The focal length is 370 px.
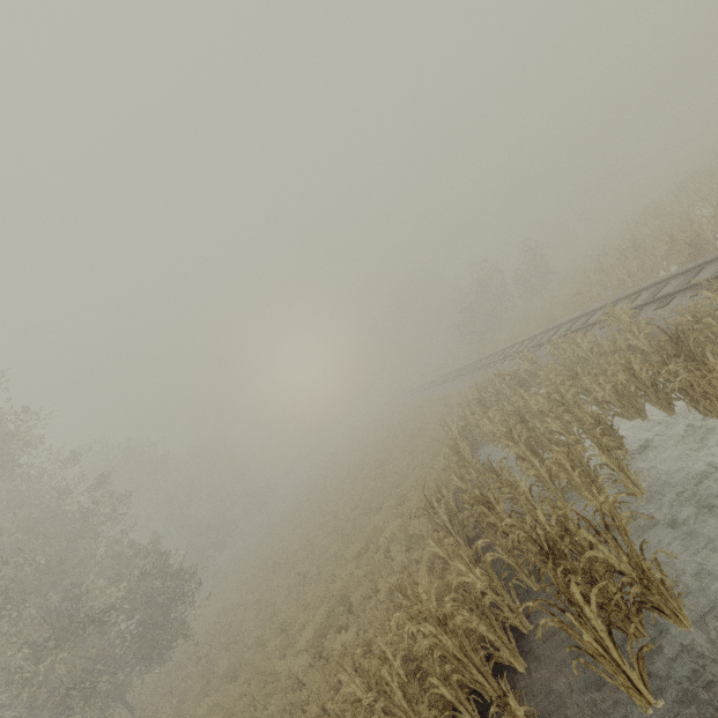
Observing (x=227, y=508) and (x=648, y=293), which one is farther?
(x=227, y=508)

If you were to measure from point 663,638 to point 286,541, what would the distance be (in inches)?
999

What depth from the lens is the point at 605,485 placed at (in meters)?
8.09

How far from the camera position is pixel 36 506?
18.5 m

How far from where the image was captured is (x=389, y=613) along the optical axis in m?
8.94

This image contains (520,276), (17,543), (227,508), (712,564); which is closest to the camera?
(712,564)

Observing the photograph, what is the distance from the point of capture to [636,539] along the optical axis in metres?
6.38

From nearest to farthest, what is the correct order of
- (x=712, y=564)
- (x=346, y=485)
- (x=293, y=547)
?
(x=712, y=564), (x=293, y=547), (x=346, y=485)

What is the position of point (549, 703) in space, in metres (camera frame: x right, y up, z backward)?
(2.65, -4.78, -5.17)

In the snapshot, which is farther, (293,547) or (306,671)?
(293,547)

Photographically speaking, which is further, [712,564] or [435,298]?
[435,298]

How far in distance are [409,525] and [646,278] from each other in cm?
1460

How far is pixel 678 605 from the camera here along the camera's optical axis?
15.5 ft

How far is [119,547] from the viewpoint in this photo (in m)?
19.8

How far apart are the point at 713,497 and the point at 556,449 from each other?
8.21ft

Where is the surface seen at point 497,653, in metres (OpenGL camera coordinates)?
(2.17, -4.61, -5.82)

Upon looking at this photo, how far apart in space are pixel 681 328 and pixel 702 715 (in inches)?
271

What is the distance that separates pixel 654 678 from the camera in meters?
4.55

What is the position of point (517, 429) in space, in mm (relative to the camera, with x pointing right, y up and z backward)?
(4241, -1889, -9905)
